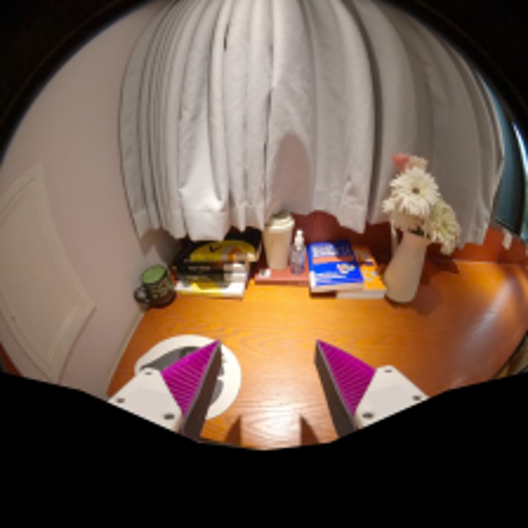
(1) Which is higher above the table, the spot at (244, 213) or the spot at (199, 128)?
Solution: the spot at (199, 128)
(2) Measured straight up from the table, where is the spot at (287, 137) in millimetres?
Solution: around 401 mm
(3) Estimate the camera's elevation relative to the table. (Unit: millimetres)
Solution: around 417 mm
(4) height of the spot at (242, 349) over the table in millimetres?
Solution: around 0 mm
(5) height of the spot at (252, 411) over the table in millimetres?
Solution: around 0 mm
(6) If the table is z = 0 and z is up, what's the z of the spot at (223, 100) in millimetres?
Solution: around 498 mm
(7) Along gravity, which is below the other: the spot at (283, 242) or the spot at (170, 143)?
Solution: the spot at (283, 242)
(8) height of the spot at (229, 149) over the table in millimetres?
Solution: around 384 mm
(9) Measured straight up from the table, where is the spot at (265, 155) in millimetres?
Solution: around 361 mm
